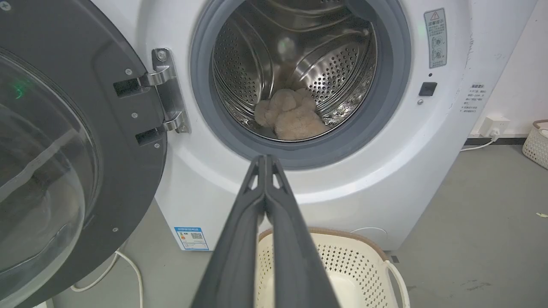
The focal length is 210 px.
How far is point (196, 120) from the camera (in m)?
0.369
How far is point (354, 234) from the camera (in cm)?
47.9
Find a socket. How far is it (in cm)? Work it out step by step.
Position in the image: (497, 122)
Edges: (488, 137), (499, 115)
Size in pixels = √((499 − 488)² + (137 − 115)²) = 25 px
Physical size ≈ 10.8 cm
Depth = focal length × physical size / size in pixels = 210 × 10.8 / 25 = 90.7 cm
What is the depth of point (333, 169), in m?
0.426
